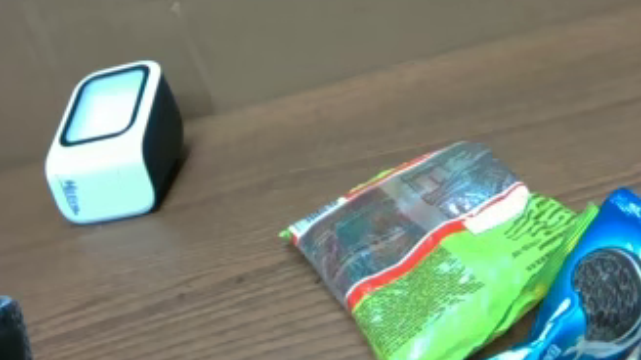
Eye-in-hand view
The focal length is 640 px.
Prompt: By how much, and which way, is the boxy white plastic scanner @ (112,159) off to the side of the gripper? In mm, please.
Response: That's 173 mm to the left.

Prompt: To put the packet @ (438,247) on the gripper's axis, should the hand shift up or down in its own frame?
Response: Go down.

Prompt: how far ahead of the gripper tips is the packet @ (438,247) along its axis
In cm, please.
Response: 20.4 cm ahead.

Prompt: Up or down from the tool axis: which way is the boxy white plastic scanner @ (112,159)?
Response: Go down.

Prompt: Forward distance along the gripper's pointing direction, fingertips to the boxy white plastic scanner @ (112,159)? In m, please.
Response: Roughly 0.358 m ahead of the tips.

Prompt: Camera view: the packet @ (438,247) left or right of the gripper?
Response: right

